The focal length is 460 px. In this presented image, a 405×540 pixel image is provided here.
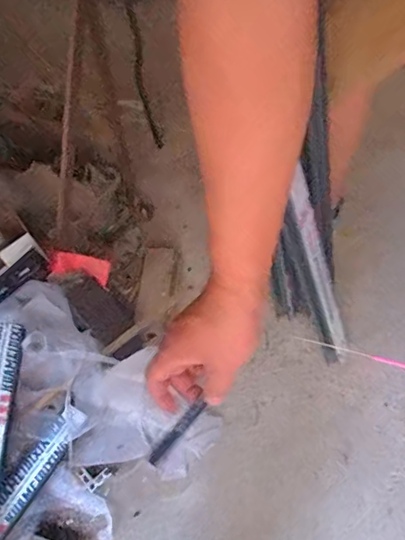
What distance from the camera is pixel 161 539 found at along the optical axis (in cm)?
76.9

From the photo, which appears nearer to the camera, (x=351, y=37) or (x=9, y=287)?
(x=351, y=37)

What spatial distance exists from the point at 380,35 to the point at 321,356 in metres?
0.567

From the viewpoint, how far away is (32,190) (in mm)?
1165

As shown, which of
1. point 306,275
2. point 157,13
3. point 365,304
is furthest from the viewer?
point 157,13

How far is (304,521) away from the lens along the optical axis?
2.487ft

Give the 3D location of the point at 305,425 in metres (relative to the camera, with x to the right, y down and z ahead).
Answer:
(0.194, 0.292, 0.838)

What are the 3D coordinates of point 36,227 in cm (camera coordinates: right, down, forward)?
(-38.6, -9.6, 110.9)

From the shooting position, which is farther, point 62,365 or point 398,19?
point 62,365

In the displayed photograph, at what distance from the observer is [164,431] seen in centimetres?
82.7

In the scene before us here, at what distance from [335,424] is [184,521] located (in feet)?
1.060

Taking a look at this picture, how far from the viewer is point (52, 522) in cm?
77.3

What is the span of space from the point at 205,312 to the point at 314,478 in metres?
0.532

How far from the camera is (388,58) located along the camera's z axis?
1.938 ft

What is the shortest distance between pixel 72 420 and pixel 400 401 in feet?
2.037

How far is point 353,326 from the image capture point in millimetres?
980

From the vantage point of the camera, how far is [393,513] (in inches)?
29.19

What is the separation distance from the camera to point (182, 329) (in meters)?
0.442

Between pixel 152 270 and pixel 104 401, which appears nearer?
pixel 104 401

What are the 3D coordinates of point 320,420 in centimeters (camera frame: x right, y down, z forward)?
(22.4, 28.5, 84.4)

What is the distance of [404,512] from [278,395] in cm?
29.1

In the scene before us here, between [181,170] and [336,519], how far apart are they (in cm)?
91.3

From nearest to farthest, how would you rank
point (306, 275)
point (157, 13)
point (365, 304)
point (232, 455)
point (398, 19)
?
point (398, 19) → point (306, 275) → point (232, 455) → point (365, 304) → point (157, 13)
